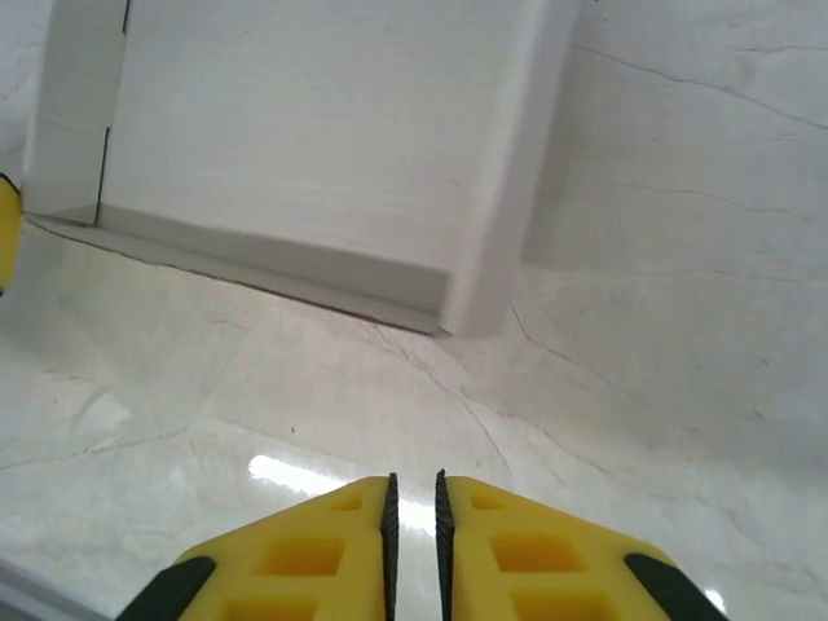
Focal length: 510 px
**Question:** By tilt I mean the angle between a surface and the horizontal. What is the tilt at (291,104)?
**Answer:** 0 degrees

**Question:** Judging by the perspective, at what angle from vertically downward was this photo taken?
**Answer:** 18 degrees

